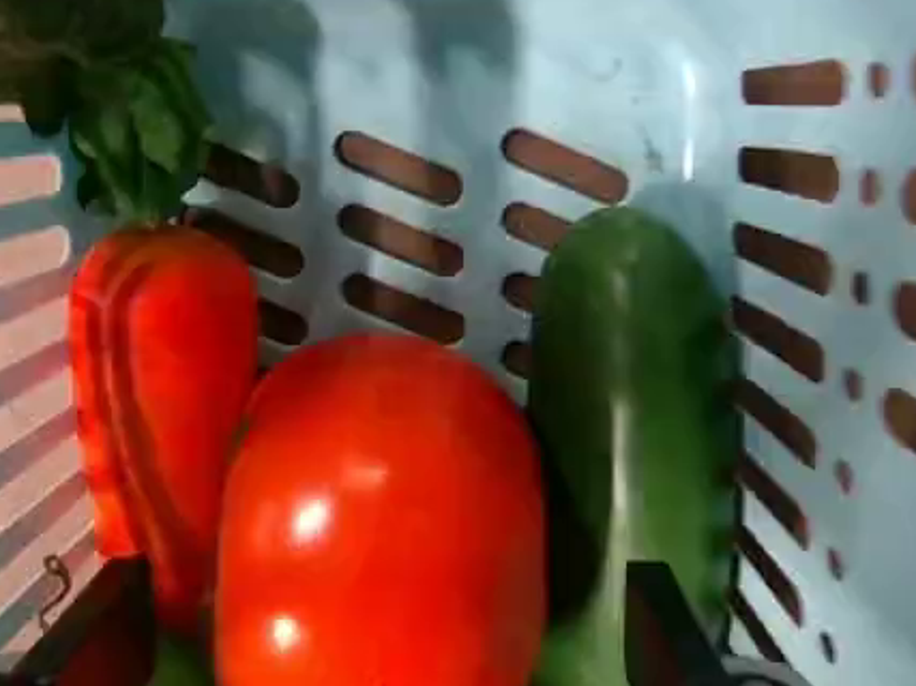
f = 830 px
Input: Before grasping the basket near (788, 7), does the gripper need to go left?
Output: No.
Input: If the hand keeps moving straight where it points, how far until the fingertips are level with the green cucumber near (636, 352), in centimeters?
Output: 2.4 centimeters.
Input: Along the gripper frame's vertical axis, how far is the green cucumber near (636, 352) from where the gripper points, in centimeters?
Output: 3.7 centimeters up.
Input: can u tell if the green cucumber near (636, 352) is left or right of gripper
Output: Right.
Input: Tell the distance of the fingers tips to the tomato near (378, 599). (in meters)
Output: 0.011 meters.
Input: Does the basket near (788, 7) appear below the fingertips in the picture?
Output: No.
